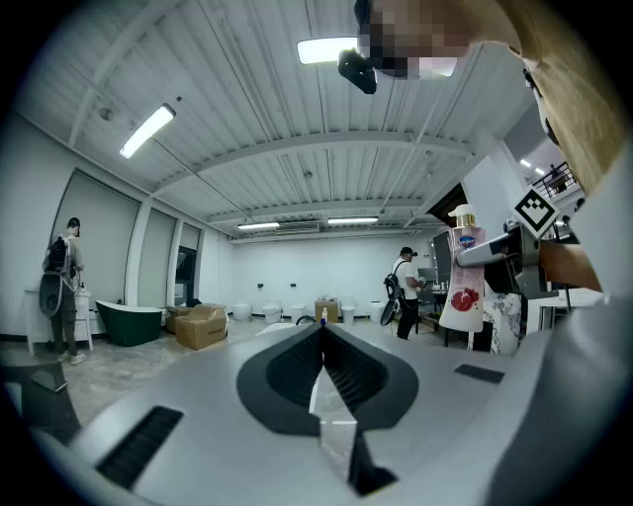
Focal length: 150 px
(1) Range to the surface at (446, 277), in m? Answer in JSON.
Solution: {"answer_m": 2.364}
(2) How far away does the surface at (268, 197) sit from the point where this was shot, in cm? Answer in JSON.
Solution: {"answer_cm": 292.4}
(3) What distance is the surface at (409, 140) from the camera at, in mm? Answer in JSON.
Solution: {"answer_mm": 1421}
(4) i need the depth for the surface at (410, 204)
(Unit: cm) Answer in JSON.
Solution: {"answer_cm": 296.8}
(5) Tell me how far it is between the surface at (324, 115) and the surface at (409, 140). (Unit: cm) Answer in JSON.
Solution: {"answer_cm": 106.9}
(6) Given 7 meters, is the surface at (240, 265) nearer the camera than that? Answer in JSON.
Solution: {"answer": true}
